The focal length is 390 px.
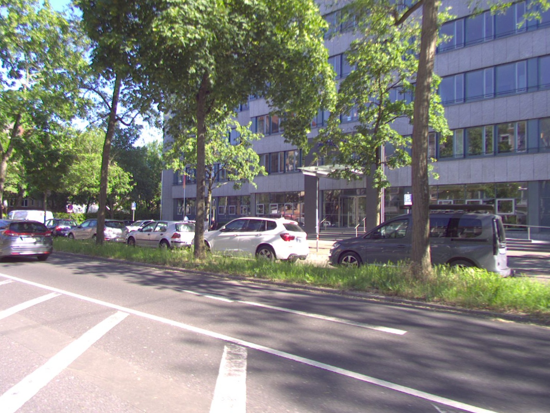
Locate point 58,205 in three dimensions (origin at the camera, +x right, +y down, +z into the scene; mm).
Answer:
(-34573, -171, 58545)

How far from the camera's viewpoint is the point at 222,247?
14.0m

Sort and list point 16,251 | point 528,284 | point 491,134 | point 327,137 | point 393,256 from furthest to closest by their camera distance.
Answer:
point 491,134, point 327,137, point 16,251, point 393,256, point 528,284

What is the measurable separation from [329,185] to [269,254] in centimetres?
2137

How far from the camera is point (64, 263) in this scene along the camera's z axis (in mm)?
12589

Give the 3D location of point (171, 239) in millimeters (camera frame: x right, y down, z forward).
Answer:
(-4243, 1311, 15435)

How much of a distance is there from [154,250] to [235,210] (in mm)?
28673

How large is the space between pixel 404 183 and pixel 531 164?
765 centimetres

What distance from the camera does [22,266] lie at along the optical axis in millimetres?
11430

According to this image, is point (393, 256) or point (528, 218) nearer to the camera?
point (393, 256)

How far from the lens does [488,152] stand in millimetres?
26812

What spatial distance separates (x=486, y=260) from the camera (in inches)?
360

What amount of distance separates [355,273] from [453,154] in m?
22.1

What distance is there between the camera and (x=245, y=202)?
4325 centimetres

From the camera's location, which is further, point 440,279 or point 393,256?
point 393,256

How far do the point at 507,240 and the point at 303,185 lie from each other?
2581cm

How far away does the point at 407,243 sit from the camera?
1013 centimetres

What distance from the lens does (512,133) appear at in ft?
97.3

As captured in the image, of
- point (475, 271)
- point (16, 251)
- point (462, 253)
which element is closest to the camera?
point (475, 271)

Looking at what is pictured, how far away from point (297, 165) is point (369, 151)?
1501cm

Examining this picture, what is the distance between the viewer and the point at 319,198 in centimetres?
3052

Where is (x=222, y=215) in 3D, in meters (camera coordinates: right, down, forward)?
(-6.19, 0.98, 44.29)

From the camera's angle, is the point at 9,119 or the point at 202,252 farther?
the point at 9,119
